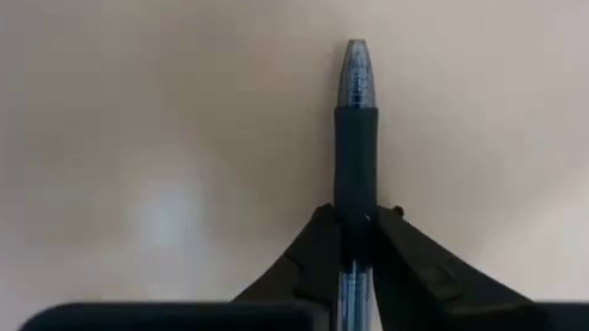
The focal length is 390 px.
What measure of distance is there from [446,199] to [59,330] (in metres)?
0.095

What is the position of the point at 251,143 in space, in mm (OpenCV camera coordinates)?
(-10, -5, 91)

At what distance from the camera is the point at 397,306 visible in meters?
0.076

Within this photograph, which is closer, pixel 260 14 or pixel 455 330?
pixel 455 330

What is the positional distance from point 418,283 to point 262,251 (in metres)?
0.046

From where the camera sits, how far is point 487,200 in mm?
110

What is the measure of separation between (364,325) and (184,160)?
2.32 inches

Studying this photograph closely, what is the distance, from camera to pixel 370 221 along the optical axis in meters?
0.096

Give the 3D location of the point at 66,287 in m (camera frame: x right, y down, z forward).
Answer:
(-0.054, 0.029, 0.095)

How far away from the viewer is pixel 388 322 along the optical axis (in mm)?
84

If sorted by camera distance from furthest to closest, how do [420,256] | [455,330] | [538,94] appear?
[538,94]
[420,256]
[455,330]

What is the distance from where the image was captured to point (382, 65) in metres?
0.090

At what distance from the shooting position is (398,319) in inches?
2.98

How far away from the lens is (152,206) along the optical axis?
0.092m

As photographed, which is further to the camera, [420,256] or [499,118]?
[499,118]

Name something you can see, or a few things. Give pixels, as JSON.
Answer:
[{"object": "clear barrel", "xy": [356, 82]}]

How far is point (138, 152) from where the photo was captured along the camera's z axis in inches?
3.50

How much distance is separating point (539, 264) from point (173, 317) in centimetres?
12.8
